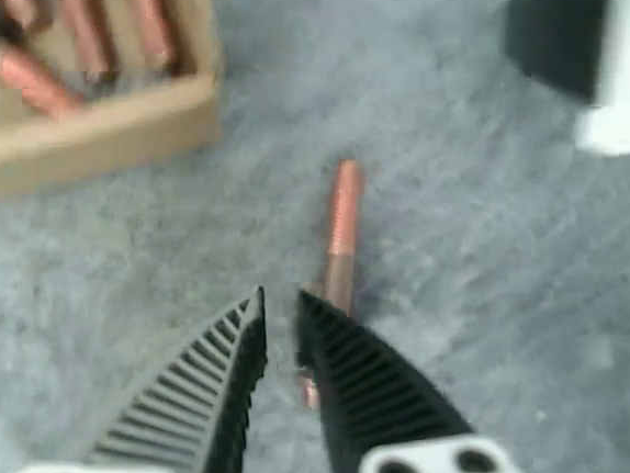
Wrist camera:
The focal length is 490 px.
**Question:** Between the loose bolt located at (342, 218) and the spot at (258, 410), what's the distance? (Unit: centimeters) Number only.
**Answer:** 6.6

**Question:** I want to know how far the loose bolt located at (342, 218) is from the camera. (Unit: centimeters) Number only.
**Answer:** 15.9

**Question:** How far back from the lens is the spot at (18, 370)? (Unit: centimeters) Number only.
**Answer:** 14.8

